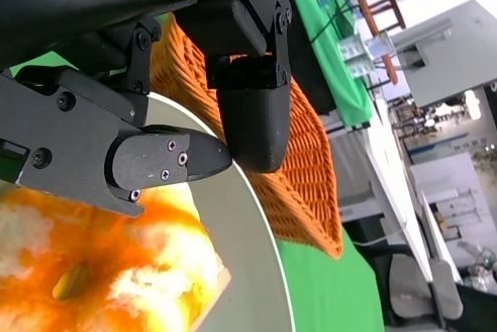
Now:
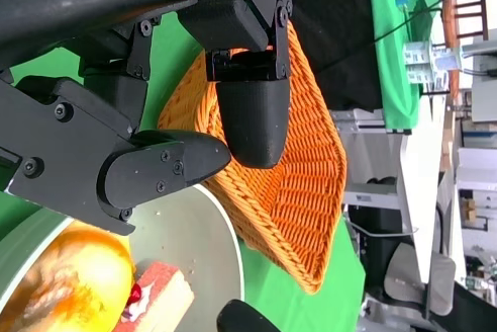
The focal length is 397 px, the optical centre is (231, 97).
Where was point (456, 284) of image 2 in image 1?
[457, 284]
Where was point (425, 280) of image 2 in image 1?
[430, 281]
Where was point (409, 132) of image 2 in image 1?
[367, 124]
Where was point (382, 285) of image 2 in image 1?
[390, 307]
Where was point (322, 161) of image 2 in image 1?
[301, 131]
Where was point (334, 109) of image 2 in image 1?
hidden
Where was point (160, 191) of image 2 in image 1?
on the gripper
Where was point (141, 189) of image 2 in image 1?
on the gripper
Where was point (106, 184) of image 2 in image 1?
on the gripper
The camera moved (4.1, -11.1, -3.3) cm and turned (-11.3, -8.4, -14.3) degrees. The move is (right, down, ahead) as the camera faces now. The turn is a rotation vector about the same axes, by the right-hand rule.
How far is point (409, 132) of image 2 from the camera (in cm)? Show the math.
Match in image 1: (367, 124)
Lens distortion: small
Without the rotation = (367, 124) rotated by (11.3, 8.4, 14.3) degrees = (433, 88)
Disparity in y = 88 - 132 = -44 px
Pixels from centre = 88 - 97 = -9 px
Depth = (focal length * move down - pixels from centre * move ahead) / disparity = (397 * (-11.1) - (-9) * (-3.3)) / (-44) = (-4406.7 - 29.7) / (-44) = -4436.4 / (-44) = 100.8 cm
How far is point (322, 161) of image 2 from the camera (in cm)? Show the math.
Match in image 1: (301, 131)
Lens distortion: small
Without the rotation = (301, 131) rotated by (11.3, 8.4, 14.3) degrees = (361, 77)
Disparity in y = 77 - 161 = -84 px
Pixels from centre = 77 - 97 = -20 px
Depth = (focal length * move down - pixels from centre * move ahead) / disparity = (397 * (-11.1) - (-20) * (-3.3)) / (-84) = (-4406.7 - 66) / (-84) = -4472.7 / (-84) = 53.2 cm
